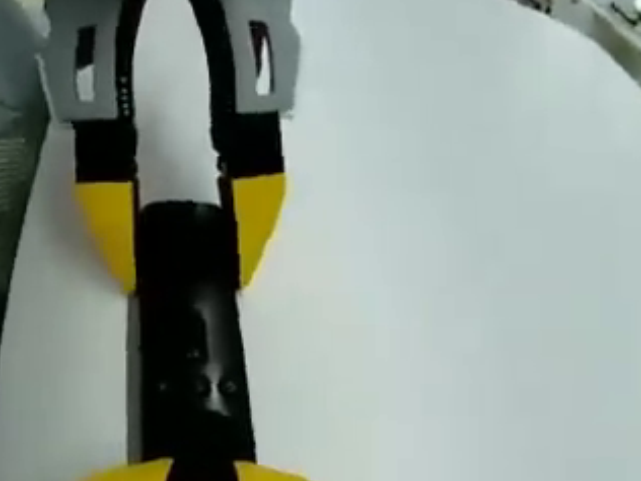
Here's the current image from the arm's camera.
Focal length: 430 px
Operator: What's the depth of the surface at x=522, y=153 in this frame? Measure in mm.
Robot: 332 mm
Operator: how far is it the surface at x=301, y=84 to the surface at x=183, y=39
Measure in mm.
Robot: 105 mm
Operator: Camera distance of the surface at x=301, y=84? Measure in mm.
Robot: 298 mm
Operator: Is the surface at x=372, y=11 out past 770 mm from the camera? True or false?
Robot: False
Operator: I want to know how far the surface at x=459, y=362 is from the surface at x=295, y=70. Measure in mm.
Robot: 147 mm
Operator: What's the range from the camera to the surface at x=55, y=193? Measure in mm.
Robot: 184 mm
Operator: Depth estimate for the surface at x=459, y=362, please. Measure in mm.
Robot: 193 mm
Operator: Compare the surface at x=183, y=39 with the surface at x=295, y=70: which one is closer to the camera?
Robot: The surface at x=295, y=70
